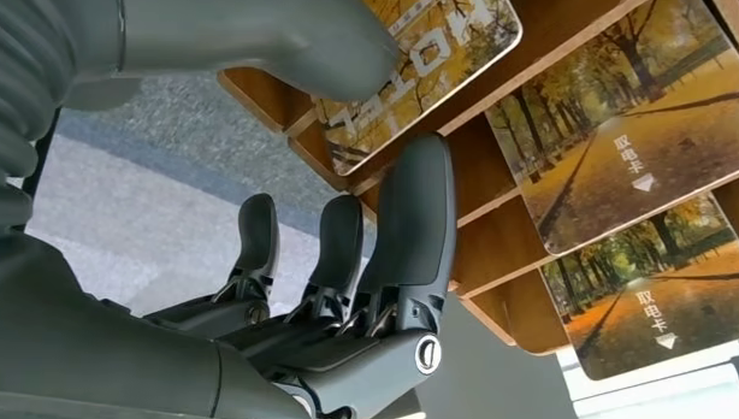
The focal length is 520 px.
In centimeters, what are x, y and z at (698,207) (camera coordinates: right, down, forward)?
(7.9, 0.0, 12.5)

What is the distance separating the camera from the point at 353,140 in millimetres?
110

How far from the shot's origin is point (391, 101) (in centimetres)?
10.4

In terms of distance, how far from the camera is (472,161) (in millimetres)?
135

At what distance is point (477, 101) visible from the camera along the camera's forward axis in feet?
0.367

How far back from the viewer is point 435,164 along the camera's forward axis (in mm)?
129

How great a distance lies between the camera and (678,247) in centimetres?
12.7

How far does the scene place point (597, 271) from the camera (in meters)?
0.139

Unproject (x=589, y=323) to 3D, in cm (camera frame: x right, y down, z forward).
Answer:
(5.9, 3.1, 13.9)

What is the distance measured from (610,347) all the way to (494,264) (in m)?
0.037

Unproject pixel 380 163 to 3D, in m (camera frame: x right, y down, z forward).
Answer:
(0.003, -0.011, 0.128)

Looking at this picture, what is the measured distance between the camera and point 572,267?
0.473 ft

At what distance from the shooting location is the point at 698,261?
0.124m
